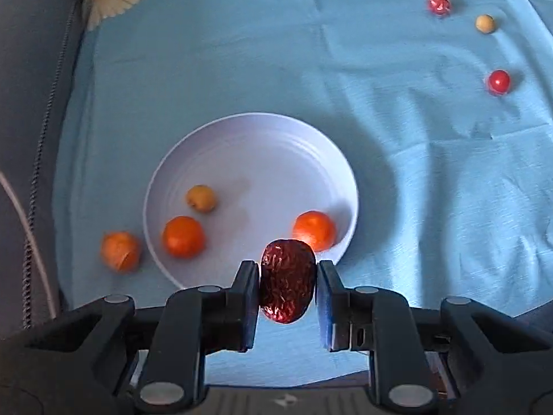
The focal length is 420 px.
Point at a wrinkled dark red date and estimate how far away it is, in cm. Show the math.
Location: (287, 261)
Endpoints: (285, 323), (290, 239)
Apparent span = √((290 − 285)² + (323 − 239)²) = 84 px
Physical span ≈ 2.9 cm
Depth = focal length × physical span / apparent span = 420 × 2.9 / 84 = 14.5 cm
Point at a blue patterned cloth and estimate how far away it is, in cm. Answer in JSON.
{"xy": [312, 23], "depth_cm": 53.0}
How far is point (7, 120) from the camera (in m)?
0.36
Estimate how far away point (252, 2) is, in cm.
56.0
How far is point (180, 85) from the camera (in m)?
0.49
